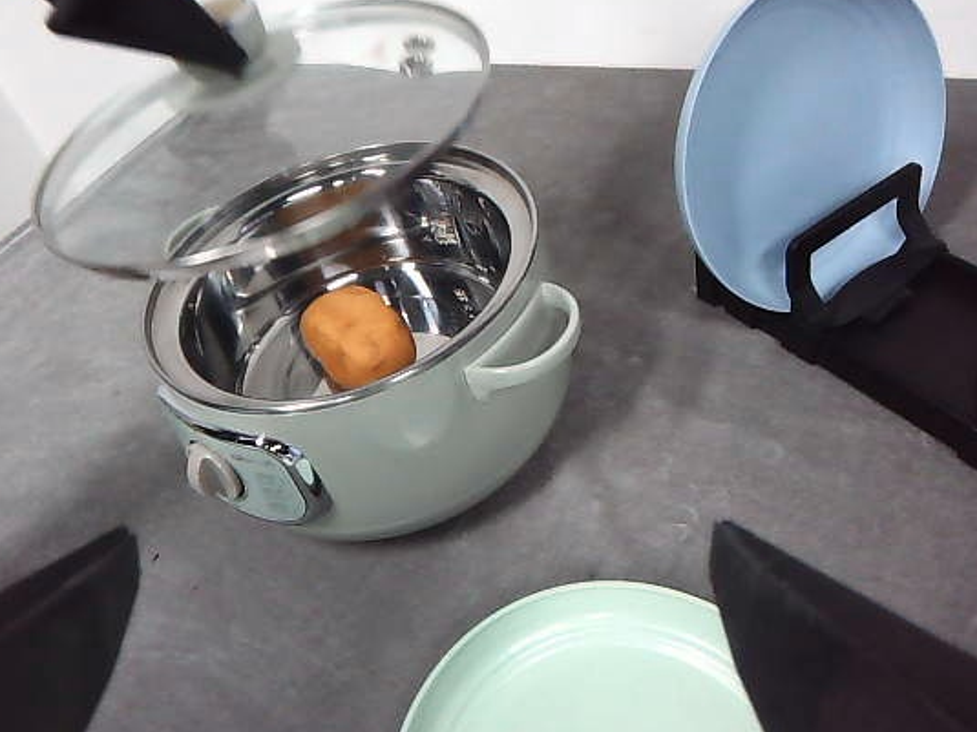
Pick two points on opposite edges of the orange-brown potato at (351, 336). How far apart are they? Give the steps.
Physical size ≈ 5.8 cm
Edge pixels: (315, 355), (397, 314)
Apparent size = √((397 − 315)² + (355 − 314)²) = 92 px
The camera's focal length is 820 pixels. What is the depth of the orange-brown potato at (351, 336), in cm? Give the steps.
Depth = focal length × physical size / apparent size = 820 × 5.8 / 92 = 51.7 cm
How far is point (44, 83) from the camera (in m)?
1.42
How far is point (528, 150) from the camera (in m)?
0.76
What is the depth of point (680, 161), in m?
0.46
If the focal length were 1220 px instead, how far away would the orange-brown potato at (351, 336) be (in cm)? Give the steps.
Depth = focal length × physical size / apparent size = 1220 × 5.8 / 92 = 76.9 cm
